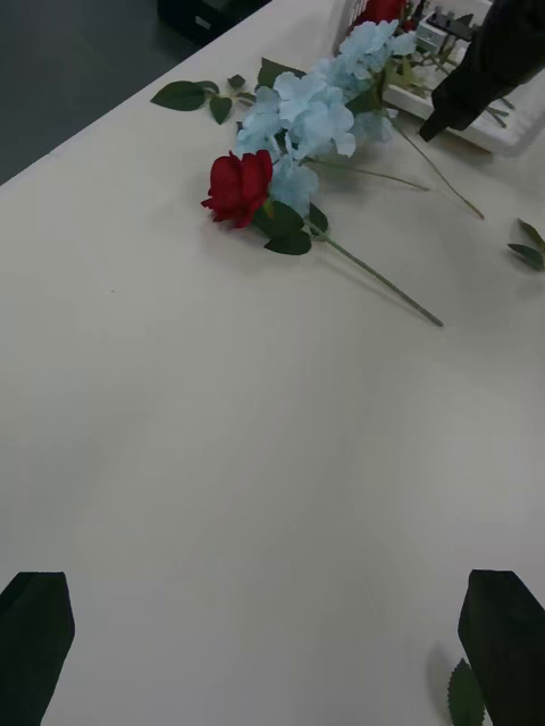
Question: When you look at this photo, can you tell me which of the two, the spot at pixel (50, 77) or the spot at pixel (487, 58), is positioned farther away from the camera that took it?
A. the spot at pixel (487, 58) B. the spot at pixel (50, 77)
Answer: B

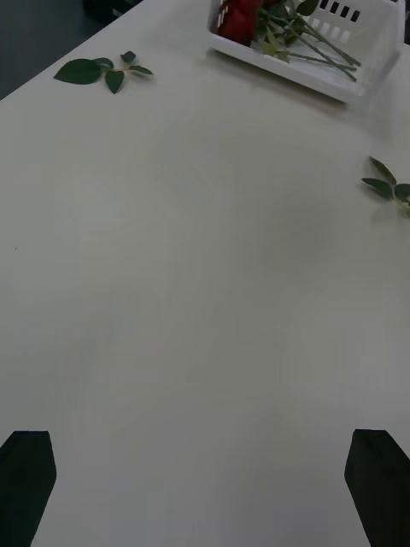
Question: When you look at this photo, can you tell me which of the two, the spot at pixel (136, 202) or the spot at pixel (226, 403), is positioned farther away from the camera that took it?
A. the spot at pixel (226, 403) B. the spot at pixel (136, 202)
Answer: B

